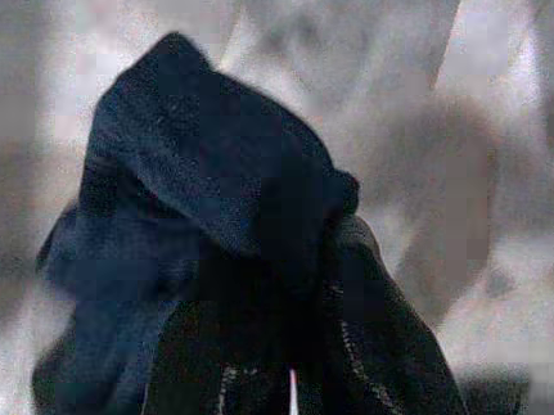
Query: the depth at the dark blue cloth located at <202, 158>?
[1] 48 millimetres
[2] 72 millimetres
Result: 2
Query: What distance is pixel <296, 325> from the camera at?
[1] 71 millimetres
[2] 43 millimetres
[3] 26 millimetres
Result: 1
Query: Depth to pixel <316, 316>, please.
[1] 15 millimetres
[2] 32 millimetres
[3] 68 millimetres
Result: 3
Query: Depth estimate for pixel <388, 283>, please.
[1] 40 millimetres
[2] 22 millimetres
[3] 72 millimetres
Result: 3
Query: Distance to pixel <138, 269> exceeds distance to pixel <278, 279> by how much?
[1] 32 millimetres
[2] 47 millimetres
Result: 1
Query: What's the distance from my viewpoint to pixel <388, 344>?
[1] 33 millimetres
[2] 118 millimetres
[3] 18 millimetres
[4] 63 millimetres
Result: 4
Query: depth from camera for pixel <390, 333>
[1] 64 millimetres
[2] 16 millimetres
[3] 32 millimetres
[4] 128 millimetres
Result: 1
